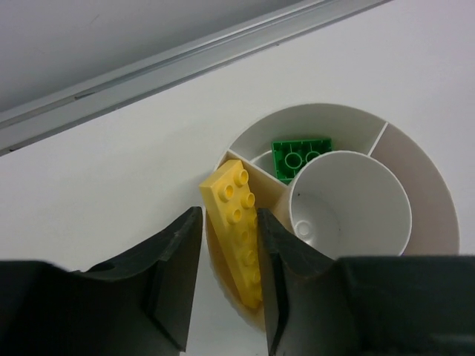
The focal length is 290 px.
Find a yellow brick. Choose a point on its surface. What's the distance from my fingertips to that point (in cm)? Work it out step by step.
Where the fingertips would meet: at (228, 214), depth ~ 14.9 cm
Yellow brick: at (236, 222), depth ~ 15.6 cm
Forward = object depth - fingertip depth = 15.6 - 14.9 = 0.7 cm
Right of the fingertips ~ 0.4 cm
Down from the fingertips ~ 0.6 cm
Distance = sqrt(forward**2 + right**2 + down**2) = sqrt(0.7**2 + 0.4**2 + 0.6**2) = 1.0 cm
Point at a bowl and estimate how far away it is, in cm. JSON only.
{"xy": [429, 203], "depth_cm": 18.6}
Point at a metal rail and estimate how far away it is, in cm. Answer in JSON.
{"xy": [185, 63], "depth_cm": 31.3}
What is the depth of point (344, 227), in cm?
22.1
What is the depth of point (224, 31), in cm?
32.7
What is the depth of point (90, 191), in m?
0.26
